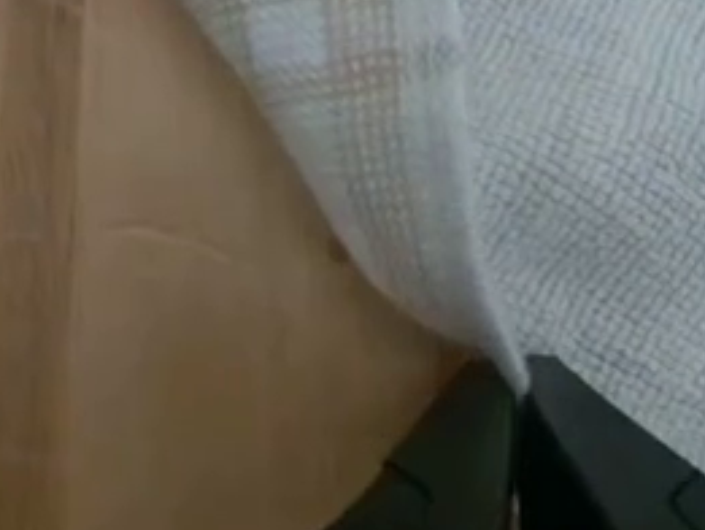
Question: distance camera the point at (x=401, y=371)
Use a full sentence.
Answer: The point at (x=401, y=371) is at a depth of 10.6 cm.

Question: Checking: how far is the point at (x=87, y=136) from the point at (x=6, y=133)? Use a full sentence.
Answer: A straight line from the point at (x=87, y=136) to the point at (x=6, y=133) would be 0.9 cm long.

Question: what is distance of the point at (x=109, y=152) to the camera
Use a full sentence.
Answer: The z-distance from the camera to the point at (x=109, y=152) is 10.7 cm.

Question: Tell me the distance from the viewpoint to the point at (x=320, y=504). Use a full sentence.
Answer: The camera depth at the point at (x=320, y=504) is 10.4 cm.

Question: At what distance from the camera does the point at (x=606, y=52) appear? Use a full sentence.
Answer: The camera sees the point at (x=606, y=52) at a depth of 10.9 cm.

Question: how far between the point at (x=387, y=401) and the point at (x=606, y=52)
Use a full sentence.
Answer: The actual distance between the point at (x=387, y=401) and the point at (x=606, y=52) is close to 5.2 cm.

